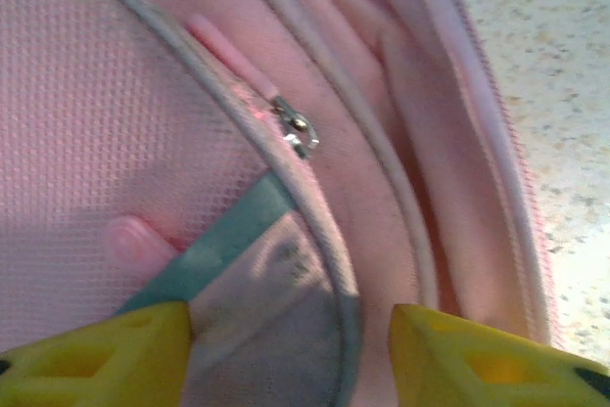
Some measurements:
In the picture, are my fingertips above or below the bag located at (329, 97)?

Below.

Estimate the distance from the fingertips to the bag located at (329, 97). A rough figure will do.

56 millimeters.

